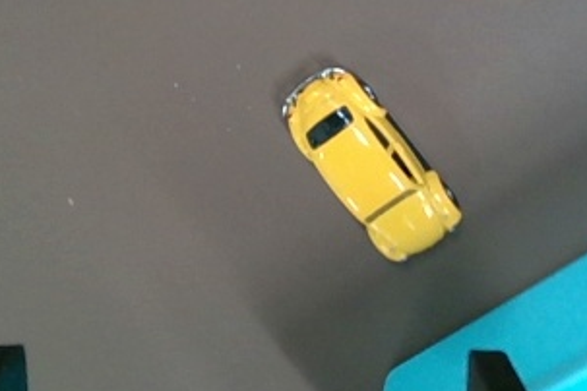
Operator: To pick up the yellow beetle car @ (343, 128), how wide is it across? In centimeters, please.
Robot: About 4.6 centimeters, judging by the image.
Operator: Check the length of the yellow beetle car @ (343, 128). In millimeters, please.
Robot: 106 millimeters or so.
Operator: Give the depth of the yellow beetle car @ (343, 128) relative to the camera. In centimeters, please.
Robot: About 36.1 centimeters.
